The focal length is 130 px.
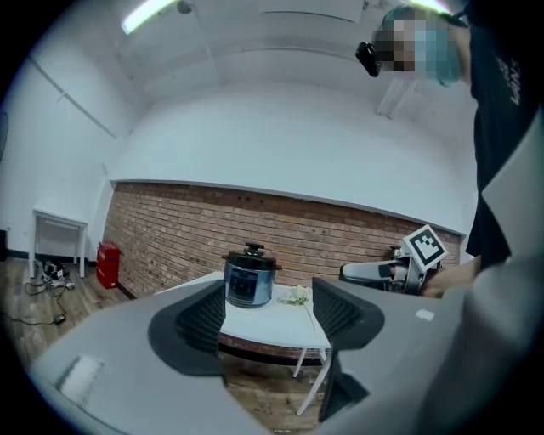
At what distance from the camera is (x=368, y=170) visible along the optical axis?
2.987 ft

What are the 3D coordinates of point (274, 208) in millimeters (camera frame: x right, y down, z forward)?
(26, -70, 1027)

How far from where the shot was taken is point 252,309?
19.04 inches

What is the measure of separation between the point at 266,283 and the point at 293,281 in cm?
46.5

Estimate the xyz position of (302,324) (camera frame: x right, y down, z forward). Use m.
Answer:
(0.123, 0.419, 0.410)

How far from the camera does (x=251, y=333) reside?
327mm

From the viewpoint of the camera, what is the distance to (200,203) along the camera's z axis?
107.6cm

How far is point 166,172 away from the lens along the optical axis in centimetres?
103.7

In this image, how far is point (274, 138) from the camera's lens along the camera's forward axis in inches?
40.26

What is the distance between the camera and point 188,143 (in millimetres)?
1097

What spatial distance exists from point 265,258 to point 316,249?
537mm

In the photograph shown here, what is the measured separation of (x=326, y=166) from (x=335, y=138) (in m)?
0.356

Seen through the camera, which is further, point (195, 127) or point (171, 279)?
point (195, 127)

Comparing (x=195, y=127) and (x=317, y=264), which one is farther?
(x=195, y=127)

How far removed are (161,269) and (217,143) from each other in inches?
51.94

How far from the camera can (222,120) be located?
3.716 ft

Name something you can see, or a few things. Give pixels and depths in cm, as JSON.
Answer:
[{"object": "cooker", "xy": [247, 279], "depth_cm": 48.0}]

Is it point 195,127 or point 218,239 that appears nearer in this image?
point 218,239
